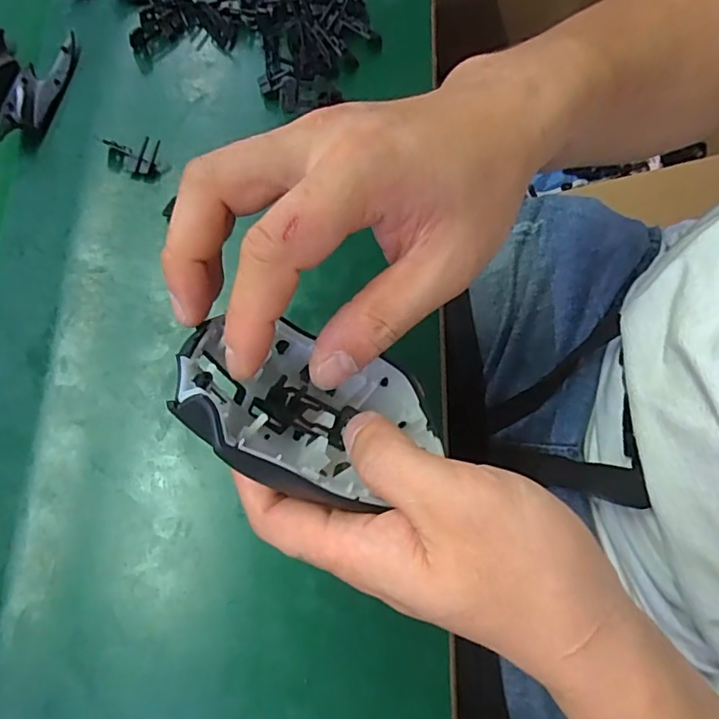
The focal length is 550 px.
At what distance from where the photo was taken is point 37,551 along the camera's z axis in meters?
0.300

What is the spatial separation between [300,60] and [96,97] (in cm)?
15.0

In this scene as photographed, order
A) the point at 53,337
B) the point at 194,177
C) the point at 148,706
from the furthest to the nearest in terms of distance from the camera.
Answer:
1. the point at 53,337
2. the point at 148,706
3. the point at 194,177

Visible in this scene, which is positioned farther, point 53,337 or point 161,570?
point 53,337

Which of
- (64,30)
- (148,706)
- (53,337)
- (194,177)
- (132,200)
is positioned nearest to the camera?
(194,177)

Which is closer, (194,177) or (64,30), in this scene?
(194,177)

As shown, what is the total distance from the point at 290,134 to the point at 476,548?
15.8 centimetres

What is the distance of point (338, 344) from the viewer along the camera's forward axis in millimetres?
213

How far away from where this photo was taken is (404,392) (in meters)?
0.250

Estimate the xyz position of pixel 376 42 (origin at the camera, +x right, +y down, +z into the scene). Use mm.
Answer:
(12, -236, 429)

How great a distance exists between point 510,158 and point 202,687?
0.966 ft

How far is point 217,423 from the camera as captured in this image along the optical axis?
190mm

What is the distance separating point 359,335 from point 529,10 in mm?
846

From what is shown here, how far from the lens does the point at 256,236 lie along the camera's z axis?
0.185m

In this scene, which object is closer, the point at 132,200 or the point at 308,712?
the point at 308,712

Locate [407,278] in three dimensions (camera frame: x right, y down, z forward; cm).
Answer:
(1.8, -3.1, 21.5)

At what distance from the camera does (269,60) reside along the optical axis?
16.11 inches

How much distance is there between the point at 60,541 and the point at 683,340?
1.196 feet

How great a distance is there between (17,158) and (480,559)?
1.314ft

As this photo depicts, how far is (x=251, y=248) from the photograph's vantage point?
0.607ft

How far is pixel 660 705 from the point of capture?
0.178m

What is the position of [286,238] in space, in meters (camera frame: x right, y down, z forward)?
(-0.024, -0.040, 0.183)

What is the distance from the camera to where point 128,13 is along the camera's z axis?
0.431m
